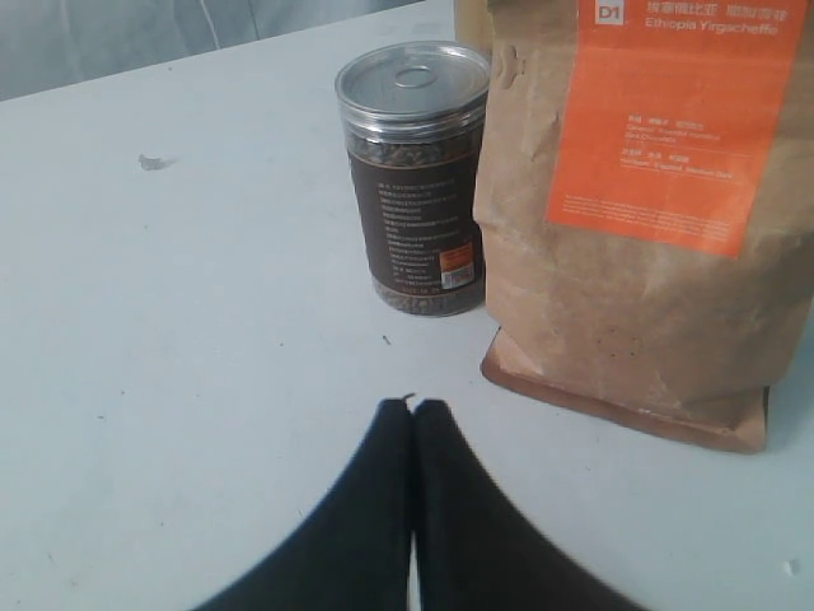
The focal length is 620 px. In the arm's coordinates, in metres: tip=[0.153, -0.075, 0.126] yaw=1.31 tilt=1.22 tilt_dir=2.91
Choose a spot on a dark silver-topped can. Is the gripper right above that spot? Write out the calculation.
Dark silver-topped can: pixel (415, 177)
Spot straight below the gripper: below the image
Error right in the image ≈ -0.001 m
Error up in the image ≈ 0.164 m
Image right, in the arm's axes = (cos(yaw), sin(yaw)) = (cos(1.31), sin(1.31)) = (0.258, 0.966)
Image up, in the arm's axes = (-sin(yaw), cos(yaw)) = (-0.966, 0.258)
Move = error right · image right + error up · image up = -0.001 · (0.258, 0.966) + 0.164 · (-0.966, 0.258) = (-0.159, 0.041) m
Goal = tip + move = (0.153, -0.075) + (-0.159, 0.041) = (-0.006, -0.034) m
Length of the move = √((-0.159)² + 0.041²) = 0.164 m
Lined up (within 0.02 m)? 0.164 ≥ 0.02, so no
